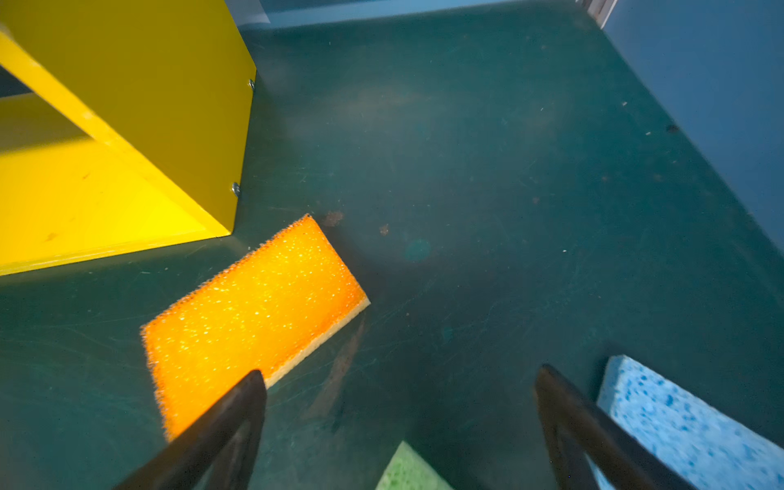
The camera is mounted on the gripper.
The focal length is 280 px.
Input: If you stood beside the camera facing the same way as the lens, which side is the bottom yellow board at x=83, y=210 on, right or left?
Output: Left.
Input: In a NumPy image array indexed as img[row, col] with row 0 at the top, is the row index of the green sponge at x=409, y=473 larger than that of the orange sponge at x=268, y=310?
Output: Yes.
